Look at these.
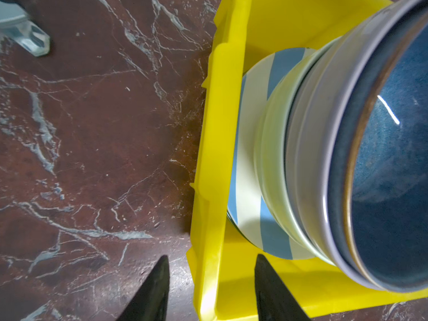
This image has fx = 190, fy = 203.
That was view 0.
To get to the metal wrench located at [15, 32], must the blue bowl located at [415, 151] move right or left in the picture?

left

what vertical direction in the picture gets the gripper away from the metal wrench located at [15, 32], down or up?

down

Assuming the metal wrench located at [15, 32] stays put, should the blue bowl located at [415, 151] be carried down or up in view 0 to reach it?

up

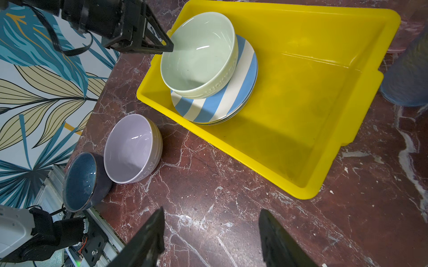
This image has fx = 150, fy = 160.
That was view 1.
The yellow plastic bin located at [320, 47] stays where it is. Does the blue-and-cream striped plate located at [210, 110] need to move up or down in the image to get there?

up

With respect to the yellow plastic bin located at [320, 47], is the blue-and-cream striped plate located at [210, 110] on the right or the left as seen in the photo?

left

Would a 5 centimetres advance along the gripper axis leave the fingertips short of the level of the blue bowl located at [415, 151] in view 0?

Yep.

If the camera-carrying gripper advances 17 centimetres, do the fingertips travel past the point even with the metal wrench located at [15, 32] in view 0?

Yep.

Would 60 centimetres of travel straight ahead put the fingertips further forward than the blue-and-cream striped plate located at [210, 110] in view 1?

Yep.

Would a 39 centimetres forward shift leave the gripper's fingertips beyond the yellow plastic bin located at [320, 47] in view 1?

Yep.

